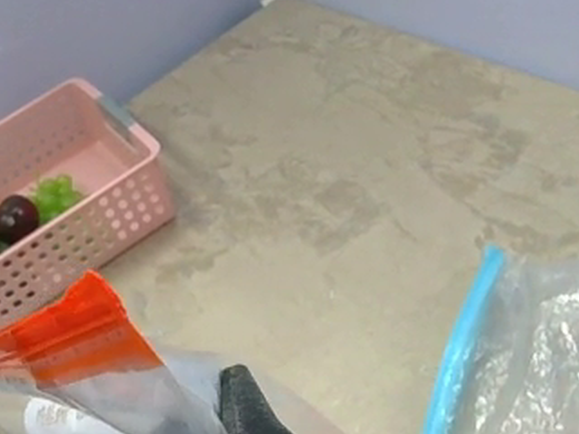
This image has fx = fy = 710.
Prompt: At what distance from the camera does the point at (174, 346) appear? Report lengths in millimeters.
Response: 602

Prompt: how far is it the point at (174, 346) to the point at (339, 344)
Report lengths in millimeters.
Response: 143

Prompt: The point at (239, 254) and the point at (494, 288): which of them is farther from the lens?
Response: point at (239, 254)

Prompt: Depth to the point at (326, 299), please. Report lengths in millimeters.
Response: 604

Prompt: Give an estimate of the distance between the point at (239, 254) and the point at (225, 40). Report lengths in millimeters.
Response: 380

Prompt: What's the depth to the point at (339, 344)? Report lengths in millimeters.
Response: 569

